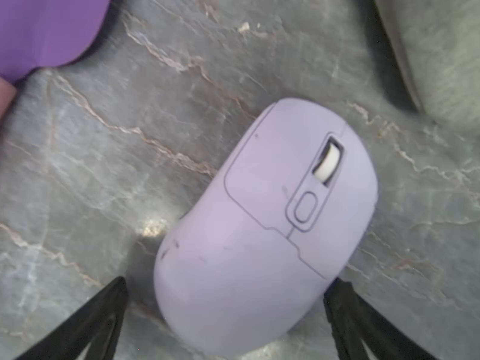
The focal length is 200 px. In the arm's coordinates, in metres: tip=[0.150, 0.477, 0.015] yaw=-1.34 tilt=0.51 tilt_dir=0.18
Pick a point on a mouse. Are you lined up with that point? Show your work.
Mouse: pixel (254, 254)
Going straight down, the gripper lands at: (223, 293)
Error right in the picture ~ 0.009 m
Error up in the picture ~ 0.026 m
Picture right, in the arm's axes = (cos(yaw), sin(yaw)) = (cos(-1.34), sin(-1.34)) = (0.229, -0.973)
Picture up, in the arm's axes = (-sin(yaw), cos(yaw)) = (0.973, 0.229)
Move = error right * picture right + error up * picture up = 0.009 * (0.229, -0.973) + 0.026 * (0.973, 0.229) = (0.027, -0.003) m
Goal = tip + move = (0.150, 0.477) + (0.027, -0.003) = (0.177, 0.474) m
Length of the move = sqrt(0.027**2 + (-0.003)**2) = 0.027 m
Lined up (within 0.02 m)? 0.027 >= 0.02, so no
